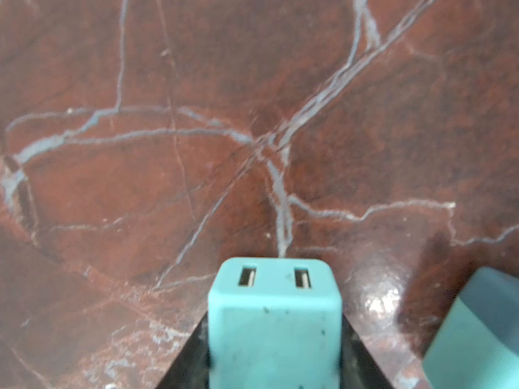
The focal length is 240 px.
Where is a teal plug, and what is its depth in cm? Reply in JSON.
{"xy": [273, 299], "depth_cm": 6.9}
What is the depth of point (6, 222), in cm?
9.8
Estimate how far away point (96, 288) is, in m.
0.10
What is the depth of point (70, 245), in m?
0.10
